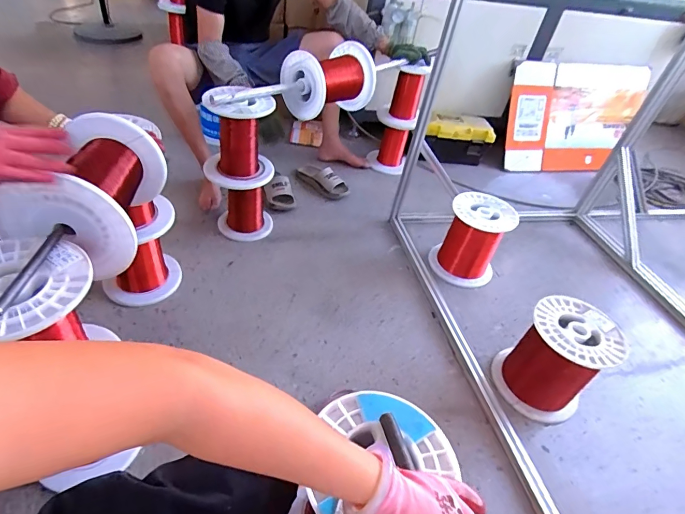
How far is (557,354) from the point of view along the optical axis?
91.8cm

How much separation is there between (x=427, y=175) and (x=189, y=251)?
1022 mm

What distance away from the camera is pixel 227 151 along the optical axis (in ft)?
3.740

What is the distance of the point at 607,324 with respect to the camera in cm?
96.6

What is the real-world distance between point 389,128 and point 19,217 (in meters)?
1.379

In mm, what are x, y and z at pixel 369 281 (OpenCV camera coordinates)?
(81, 76, 1281)

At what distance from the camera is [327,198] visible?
1530mm

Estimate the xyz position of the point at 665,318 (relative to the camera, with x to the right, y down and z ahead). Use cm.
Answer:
(101.4, 19.5, 135.0)

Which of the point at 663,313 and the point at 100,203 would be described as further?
the point at 663,313

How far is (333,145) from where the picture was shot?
67.94 inches

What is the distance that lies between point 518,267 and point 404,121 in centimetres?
70.9

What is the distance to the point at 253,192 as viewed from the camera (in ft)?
3.915

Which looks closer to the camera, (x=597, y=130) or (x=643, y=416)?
(x=643, y=416)

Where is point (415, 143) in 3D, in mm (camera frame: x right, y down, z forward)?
(240, -381, 1373)

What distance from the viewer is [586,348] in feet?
2.998

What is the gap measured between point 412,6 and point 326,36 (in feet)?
1.162

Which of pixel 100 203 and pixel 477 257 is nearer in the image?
pixel 100 203

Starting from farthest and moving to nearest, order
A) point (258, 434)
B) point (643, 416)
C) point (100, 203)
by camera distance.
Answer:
point (643, 416) → point (100, 203) → point (258, 434)

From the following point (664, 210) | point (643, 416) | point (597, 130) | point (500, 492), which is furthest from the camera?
point (597, 130)

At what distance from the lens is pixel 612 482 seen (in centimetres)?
93.0

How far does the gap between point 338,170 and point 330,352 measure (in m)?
0.872

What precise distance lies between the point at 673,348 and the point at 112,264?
4.928 feet

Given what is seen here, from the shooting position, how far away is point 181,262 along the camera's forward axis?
1.209 m
